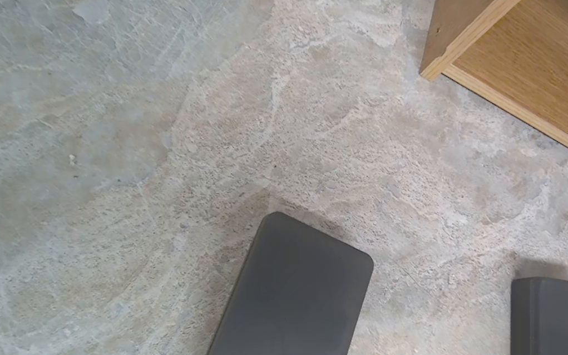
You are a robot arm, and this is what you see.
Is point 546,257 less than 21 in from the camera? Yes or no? Yes.
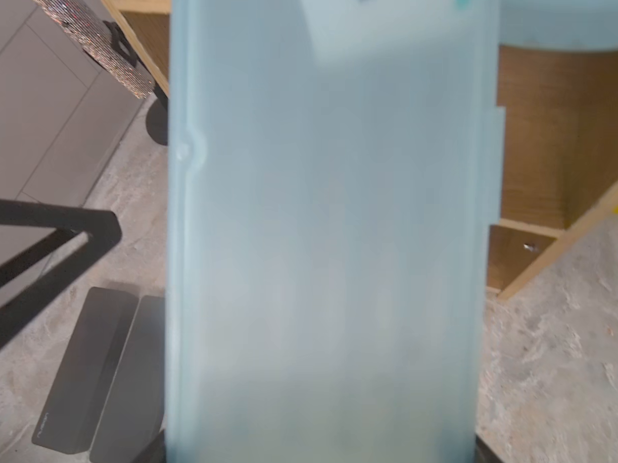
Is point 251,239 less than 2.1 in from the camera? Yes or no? No.
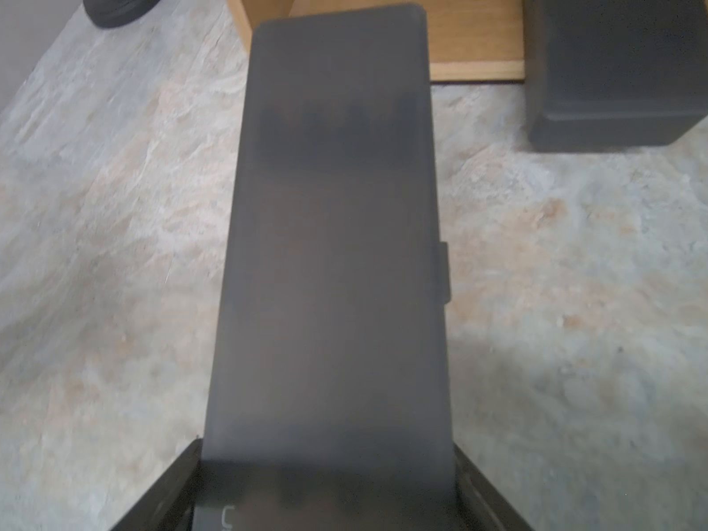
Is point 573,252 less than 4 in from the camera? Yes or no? No.
